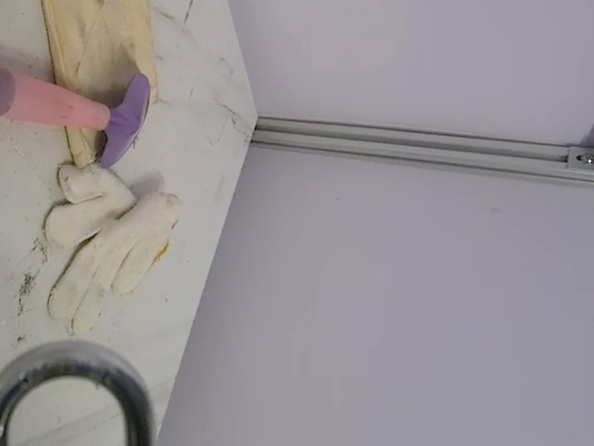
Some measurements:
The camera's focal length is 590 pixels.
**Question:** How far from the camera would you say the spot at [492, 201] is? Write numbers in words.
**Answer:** Eighty-two centimetres

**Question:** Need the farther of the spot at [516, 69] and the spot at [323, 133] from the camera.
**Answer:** The spot at [323, 133]

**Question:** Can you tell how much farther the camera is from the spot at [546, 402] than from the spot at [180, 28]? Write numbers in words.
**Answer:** Nineteen centimetres

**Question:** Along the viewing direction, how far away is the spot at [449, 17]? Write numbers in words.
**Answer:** Sixty-seven centimetres

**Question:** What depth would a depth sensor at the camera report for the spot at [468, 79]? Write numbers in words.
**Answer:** Seventy-four centimetres

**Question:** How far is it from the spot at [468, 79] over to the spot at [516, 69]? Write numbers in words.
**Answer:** Four centimetres

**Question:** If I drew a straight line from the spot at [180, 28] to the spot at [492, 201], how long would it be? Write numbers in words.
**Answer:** Forty-four centimetres

